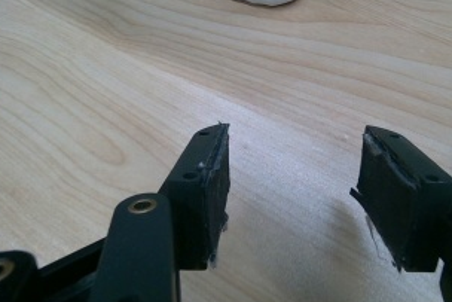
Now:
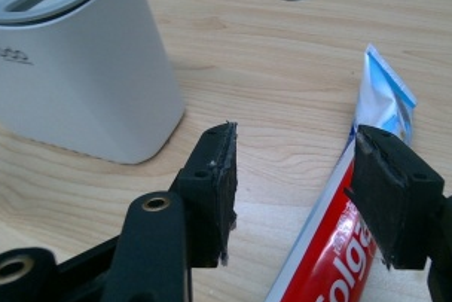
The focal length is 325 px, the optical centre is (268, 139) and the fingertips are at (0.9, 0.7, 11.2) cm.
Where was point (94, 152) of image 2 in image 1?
out of view
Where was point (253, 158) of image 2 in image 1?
[420, 20]
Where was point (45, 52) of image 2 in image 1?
out of view
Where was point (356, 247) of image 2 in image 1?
out of view
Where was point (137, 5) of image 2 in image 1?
out of view
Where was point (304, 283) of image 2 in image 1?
out of view
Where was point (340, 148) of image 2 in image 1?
out of view
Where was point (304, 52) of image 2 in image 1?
out of view
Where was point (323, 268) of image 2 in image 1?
out of view
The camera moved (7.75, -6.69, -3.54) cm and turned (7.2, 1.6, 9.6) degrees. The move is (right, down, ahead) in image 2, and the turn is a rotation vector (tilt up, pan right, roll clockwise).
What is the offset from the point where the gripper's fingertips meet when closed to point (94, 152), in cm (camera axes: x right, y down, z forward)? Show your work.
Match in image 1: out of view, so can't triangulate
Estimated depth ~ 21.9 cm
Right of the camera = (x - centre x) * depth / focal length = (94 - 268) * 21.9 / 325 = -11.7 cm
Down from the camera = (y - centre y) * depth / focal length = (152 - 139) * 21.9 / 325 = 0.9 cm
From the fingertips = (right, down, depth) - fingertips = (-11.7, 0.9, 21.9) - (0.9, 0.7, 11.2) = (-12.6, 0.2, 10.7) cm
Between the fingers? no
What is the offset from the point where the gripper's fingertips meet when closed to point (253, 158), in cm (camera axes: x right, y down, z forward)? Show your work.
Match in image 1: (420, 20)
Lens distortion: small
Corrected for the turn = (420, 20) rotated by (-7.2, -1.6, -9.6) degrees = (386, 44)
Disparity in x = 386 - 253 = 133 px
Pixels from centre = 386 - 268 = 118 px
Depth = (focal length * move right - pixels from centre * move ahead) / disparity = (325 * 7.75 - 118 * (-3.54)) / 133 = (2518.75 - (-417.72)) / 133 = 2936.47 / 133 = 22.1 cm
Right of the camera = (x - centre x) * depth / focal length = (253 - 268) * 22.1 / 325 = -1.0 cm
Down from the camera = (y - centre y) * depth / focal length = (158 - 139) * 22.1 / 325 = 1.3 cm
From the fingertips = (right, down, depth) - fingertips = (-1.0, 1.3, 22.1) - (0.9, 0.7, 11.2) = (-1.9, 0.6, 10.9) cm
Between the fingers? no
